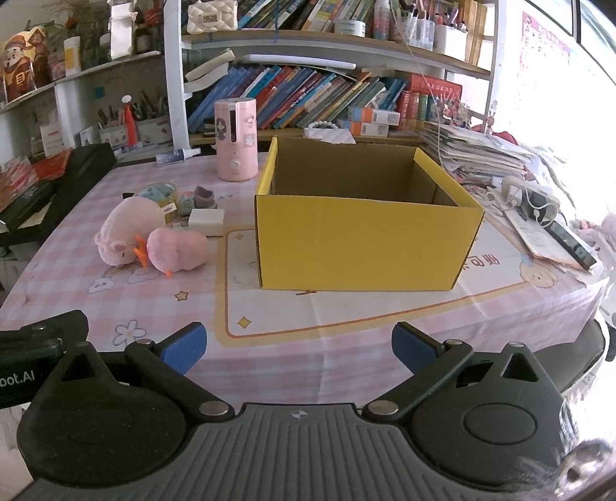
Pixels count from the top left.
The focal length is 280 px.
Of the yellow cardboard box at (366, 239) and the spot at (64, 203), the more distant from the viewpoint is the spot at (64, 203).
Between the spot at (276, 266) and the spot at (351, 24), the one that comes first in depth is the spot at (276, 266).
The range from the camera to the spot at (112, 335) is 25.9 cm.
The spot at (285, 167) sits 44.2 cm from the camera.
